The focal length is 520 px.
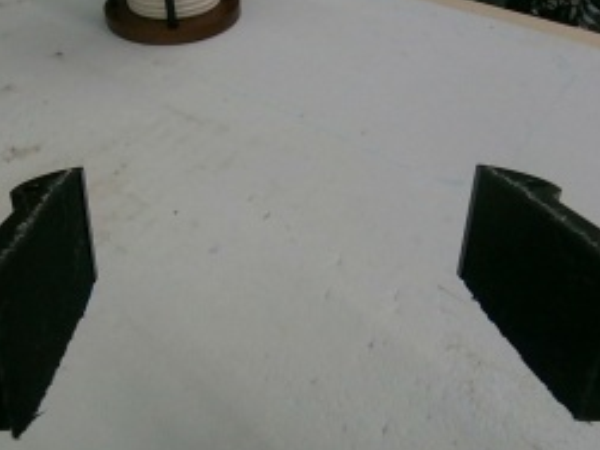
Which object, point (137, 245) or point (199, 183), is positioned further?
point (199, 183)

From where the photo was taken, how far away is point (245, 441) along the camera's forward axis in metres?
0.171

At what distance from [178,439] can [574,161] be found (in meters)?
0.241

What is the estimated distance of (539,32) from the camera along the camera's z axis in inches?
15.62

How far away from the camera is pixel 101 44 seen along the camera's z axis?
364 mm

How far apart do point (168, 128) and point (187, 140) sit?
0.69 inches

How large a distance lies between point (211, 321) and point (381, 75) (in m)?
0.215

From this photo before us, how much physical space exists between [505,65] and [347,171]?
0.158 metres

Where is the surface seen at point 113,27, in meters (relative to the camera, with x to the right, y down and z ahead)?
(-0.139, -0.147, 0.372)

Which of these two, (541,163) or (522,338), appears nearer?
(522,338)

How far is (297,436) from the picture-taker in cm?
17.4

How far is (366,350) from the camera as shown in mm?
200

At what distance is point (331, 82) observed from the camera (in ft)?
1.107

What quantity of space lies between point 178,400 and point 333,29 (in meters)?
0.304

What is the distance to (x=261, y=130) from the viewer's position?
0.296m

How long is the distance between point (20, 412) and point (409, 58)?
0.341 meters

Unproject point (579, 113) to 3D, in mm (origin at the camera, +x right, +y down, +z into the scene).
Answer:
(160, -64, 321)

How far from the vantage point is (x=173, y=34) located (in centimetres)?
36.1

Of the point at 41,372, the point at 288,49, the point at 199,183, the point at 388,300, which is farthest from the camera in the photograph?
the point at 288,49

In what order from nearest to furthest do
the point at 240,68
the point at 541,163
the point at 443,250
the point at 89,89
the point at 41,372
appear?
the point at 41,372 → the point at 443,250 → the point at 541,163 → the point at 89,89 → the point at 240,68

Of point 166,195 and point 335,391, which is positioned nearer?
point 335,391

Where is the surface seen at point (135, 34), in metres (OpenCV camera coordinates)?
(-0.119, -0.138, 0.363)

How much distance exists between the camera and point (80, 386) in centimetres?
17.9
